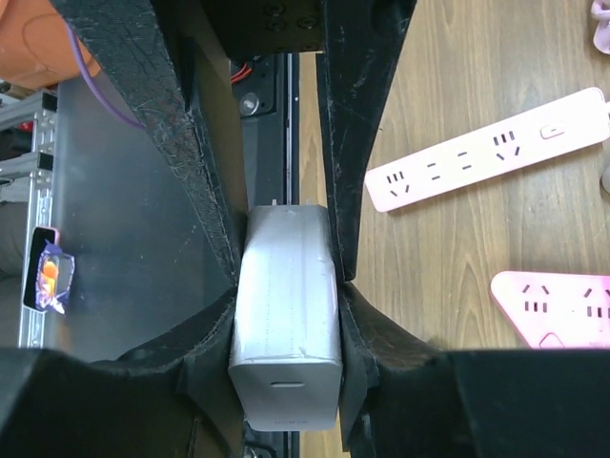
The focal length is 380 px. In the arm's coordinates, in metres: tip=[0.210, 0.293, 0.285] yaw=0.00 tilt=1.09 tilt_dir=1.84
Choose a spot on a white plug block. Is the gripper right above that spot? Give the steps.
White plug block: at (284, 367)
Where the gripper would land: (418, 284)
Gap right in the image ≈ 0.022 m (measured in the arm's xy plane; from this camera angle, the point appears left of the landing spot)
Gap up in the image ≈ -0.023 m
Image right, in the arm's axes = (cos(yaw), sin(yaw)) = (cos(0.00), sin(0.00)) = (1.000, 0.000)
Image up, in the arm's axes = (-sin(yaw), cos(yaw)) = (0.000, 1.000)
Move = gap right × image right + gap up × image up = 0.022 × (1.000, 0.000) + (-0.023) × (0.000, 1.000) = (0.022, -0.023) m
Goal = tip + move = (0.210, 0.293) + (0.022, -0.023) = (0.232, 0.270) m
Length of the move = √(0.022² + (-0.023)²) = 0.032 m
Lined up (within 0.02 m)? 0.032 ≥ 0.02, so no
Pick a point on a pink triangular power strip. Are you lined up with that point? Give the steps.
Pink triangular power strip: at (559, 310)
Where the gripper would land: (418, 284)
Gap right in the image ≈ 0.115 m
Gap up in the image ≈ -0.022 m
Image right, in the arm's axes = (cos(yaw), sin(yaw)) = (cos(0.00), sin(0.00)) = (1.000, 0.000)
Image up, in the arm's axes = (-sin(yaw), cos(yaw)) = (0.000, 1.000)
Move = gap right × image right + gap up × image up = 0.115 × (1.000, 0.000) + (-0.022) × (0.000, 1.000) = (0.115, -0.022) m
Goal = tip + move = (0.210, 0.293) + (0.115, -0.022) = (0.325, 0.271) m
Length of the move = √(0.115² + (-0.022)²) = 0.117 m
Lined up (within 0.02 m)? 0.117 ≥ 0.02, so no
